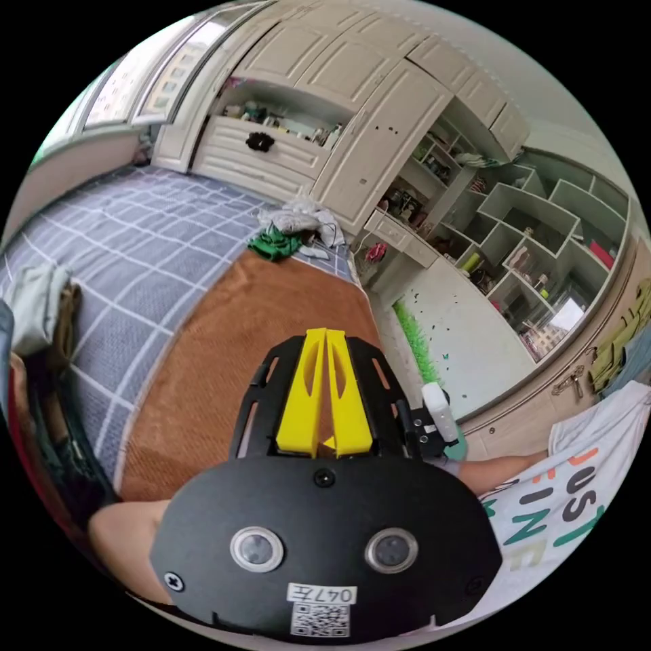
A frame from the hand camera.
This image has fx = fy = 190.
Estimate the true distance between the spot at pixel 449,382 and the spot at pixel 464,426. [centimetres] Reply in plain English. The real-world distance between the spot at pixel 449,382 and the spot at pixel 464,426 is approximately 65.2 centimetres.
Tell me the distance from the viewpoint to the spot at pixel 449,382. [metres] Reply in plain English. From where the picture was taken, the spot at pixel 449,382 is about 2.262 metres away.
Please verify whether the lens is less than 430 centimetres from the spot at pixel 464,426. Yes
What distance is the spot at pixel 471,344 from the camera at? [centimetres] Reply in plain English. The range from the camera to the spot at pixel 471,344 is 214.2 centimetres.
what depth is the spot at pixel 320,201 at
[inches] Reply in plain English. Seen from the camera, the spot at pixel 320,201 lies at a depth of 90.3 inches.
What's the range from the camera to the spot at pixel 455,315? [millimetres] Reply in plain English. The spot at pixel 455,315 appears at a camera distance of 2489 millimetres.
